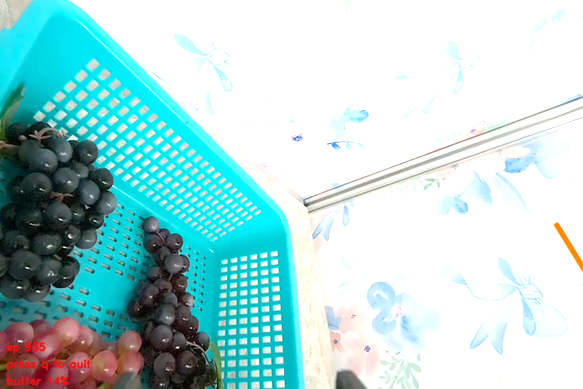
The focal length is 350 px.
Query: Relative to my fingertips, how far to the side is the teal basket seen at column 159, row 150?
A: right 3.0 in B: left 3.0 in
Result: B: left 3.0 in
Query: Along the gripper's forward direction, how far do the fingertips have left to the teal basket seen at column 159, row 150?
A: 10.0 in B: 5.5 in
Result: A: 10.0 in
